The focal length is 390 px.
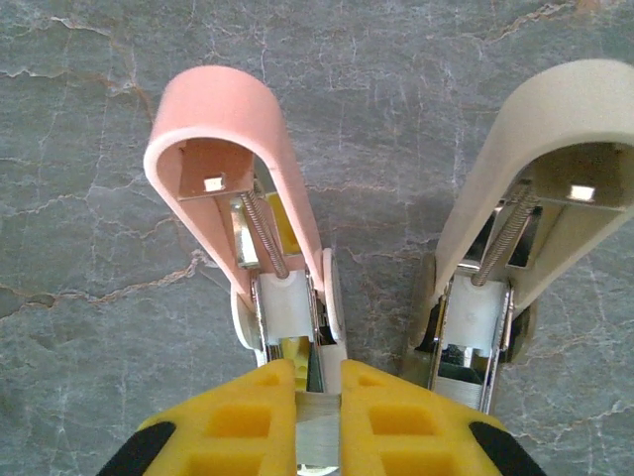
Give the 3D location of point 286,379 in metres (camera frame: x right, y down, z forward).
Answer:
(-0.007, 0.030, 0.080)

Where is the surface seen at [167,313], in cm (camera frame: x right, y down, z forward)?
(-5.1, 2.6, 12.9)

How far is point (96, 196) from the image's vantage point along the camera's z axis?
13.4 centimetres

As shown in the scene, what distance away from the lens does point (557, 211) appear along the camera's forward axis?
7.8cm

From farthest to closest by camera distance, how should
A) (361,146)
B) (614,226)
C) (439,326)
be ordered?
(361,146), (439,326), (614,226)

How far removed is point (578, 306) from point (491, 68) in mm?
78

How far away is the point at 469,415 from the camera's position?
0.066m

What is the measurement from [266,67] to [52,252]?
0.099 m

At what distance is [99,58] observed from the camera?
137 millimetres

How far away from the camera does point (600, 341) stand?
114mm

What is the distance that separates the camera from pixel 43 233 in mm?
136

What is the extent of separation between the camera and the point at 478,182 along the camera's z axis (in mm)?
70

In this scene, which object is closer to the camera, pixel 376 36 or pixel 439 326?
pixel 439 326

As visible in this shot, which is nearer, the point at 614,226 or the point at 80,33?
the point at 614,226

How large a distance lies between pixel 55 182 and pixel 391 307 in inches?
4.90

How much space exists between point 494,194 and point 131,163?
119mm

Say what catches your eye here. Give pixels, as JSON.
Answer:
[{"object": "silvery staple strip", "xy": [319, 434]}]

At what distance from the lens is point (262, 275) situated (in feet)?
0.341
